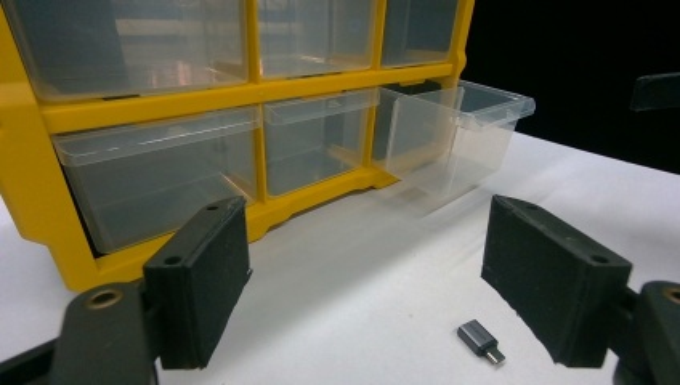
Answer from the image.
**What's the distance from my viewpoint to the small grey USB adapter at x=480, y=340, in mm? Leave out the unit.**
200

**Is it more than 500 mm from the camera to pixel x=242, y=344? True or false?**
False

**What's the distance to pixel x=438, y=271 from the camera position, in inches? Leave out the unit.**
10.4

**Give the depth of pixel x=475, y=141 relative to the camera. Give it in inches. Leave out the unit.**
11.9

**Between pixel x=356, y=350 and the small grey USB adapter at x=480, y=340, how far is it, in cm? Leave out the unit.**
7.2

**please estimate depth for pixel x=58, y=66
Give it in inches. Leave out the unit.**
6.6

